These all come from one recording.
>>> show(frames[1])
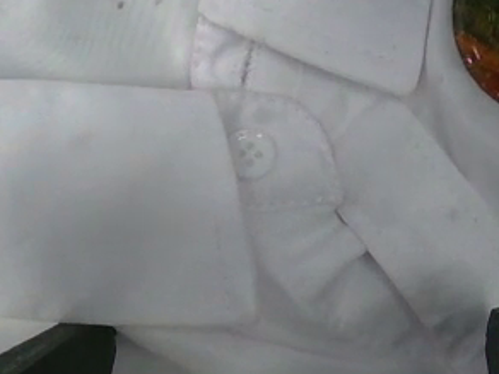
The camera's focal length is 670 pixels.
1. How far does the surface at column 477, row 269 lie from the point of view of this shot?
15.3 centimeters
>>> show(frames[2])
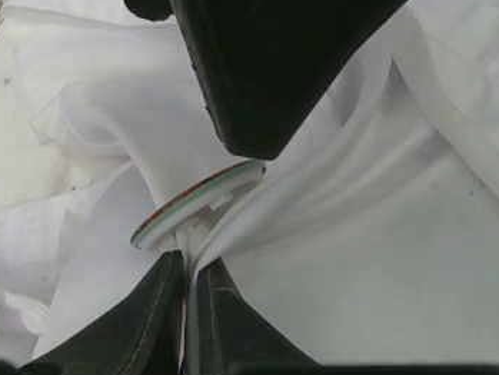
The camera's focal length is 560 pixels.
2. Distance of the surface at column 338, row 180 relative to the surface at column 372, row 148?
2.1 centimeters
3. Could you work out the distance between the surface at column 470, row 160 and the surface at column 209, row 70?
18.0 centimeters
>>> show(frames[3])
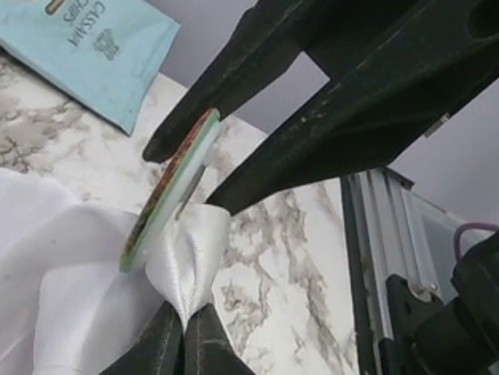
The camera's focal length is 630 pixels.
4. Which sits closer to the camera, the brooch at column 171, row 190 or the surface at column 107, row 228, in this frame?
The brooch at column 171, row 190
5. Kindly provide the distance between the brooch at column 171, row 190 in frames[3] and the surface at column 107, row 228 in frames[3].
3.5 centimeters
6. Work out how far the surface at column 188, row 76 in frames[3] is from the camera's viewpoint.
73.7 centimeters
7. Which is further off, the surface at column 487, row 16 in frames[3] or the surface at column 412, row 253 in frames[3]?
The surface at column 412, row 253 in frames[3]
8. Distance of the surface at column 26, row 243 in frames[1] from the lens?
13.8 centimeters
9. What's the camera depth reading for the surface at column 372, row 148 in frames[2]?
23.1 centimeters
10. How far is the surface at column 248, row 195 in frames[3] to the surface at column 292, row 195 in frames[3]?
49.9 centimeters
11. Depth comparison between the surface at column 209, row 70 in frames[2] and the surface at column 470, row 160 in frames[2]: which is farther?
The surface at column 470, row 160 in frames[2]
